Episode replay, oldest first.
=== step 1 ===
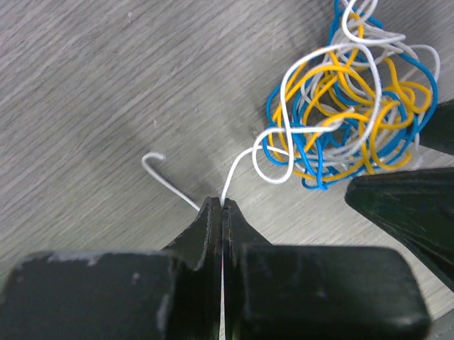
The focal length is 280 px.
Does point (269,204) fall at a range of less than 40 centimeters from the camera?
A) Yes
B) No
A)

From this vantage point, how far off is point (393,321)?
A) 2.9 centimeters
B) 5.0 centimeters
A)

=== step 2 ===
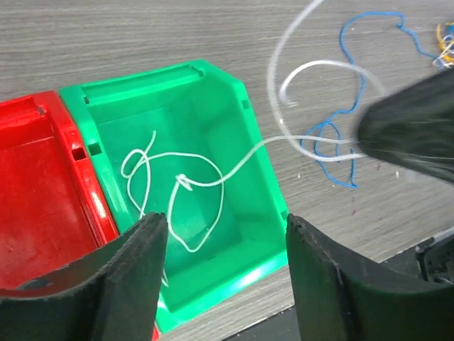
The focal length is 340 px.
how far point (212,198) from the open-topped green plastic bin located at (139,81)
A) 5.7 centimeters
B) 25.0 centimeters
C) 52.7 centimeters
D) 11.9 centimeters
D)

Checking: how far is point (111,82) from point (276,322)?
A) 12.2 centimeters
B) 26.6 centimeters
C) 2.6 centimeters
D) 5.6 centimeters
B)

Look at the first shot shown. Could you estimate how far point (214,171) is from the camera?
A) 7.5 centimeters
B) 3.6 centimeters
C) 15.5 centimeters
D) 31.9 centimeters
C)

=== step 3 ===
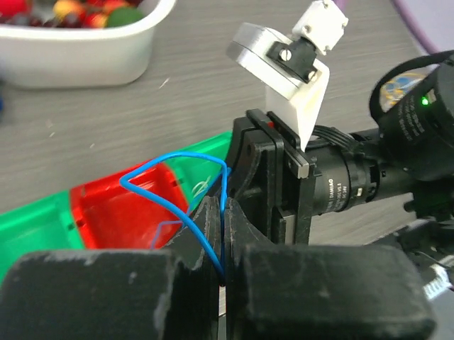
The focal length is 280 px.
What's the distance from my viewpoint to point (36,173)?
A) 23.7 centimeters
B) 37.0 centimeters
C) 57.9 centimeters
B)

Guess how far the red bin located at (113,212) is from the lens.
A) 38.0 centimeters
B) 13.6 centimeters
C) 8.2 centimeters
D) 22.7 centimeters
A)

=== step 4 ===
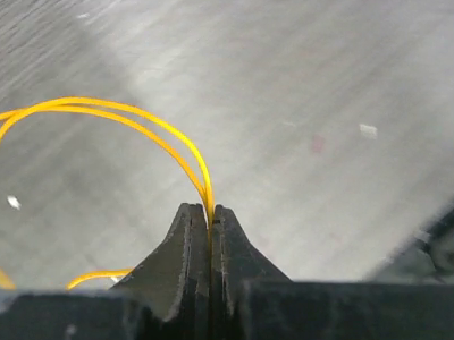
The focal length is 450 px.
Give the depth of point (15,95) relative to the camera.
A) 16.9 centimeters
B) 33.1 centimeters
A)

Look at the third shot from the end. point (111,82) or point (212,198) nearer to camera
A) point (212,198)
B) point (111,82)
B)

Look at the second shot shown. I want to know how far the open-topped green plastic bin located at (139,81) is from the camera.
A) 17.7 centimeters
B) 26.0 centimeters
B)

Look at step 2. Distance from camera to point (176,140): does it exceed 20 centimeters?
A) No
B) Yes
B)

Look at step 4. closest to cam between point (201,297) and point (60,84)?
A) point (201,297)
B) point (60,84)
A)

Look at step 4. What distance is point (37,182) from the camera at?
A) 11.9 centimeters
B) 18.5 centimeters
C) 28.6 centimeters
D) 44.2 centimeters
B)

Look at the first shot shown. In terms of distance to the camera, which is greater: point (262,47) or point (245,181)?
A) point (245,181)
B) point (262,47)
A)

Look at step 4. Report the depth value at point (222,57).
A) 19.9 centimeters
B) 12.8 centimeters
A)

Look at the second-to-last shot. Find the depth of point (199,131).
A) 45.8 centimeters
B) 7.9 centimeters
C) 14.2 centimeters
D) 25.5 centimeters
A)

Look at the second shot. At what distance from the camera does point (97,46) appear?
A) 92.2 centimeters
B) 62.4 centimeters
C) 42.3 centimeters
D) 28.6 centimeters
D)

